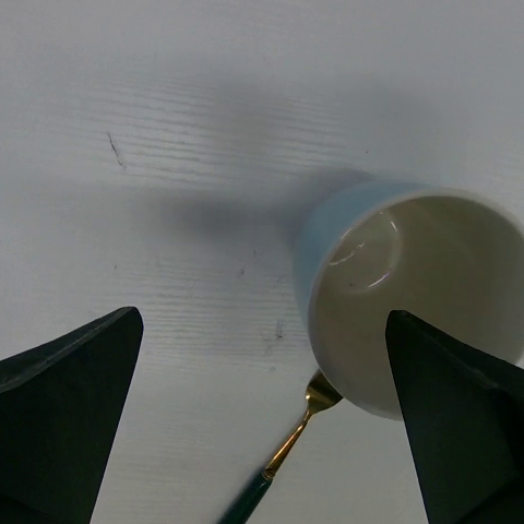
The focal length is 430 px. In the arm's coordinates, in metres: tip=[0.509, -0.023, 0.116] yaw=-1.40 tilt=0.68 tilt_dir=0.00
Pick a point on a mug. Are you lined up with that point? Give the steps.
Mug: pixel (426, 289)
Where the gripper would land if it went straight down: (248, 266)
Offset right in the picture ≈ 0.085 m
Offset up in the picture ≈ -0.007 m
Picture right, in the arm's axes = (cos(yaw), sin(yaw)) = (cos(-1.40), sin(-1.40)) = (0.170, -0.985)
Picture up, in the arm's axes = (-sin(yaw), cos(yaw)) = (0.985, 0.170)
Move = offset right × picture right + offset up × picture up = 0.085 × (0.170, -0.985) + (-0.007) × (0.985, 0.170) = (0.008, -0.085) m
Target = tip + move = (0.509, -0.023) + (0.008, -0.085) = (0.517, -0.108) m
Distance to move = √(0.008² + (-0.085)²) = 0.085 m
Lined up (within 0.02 m)? 0.085 ≥ 0.02, so no
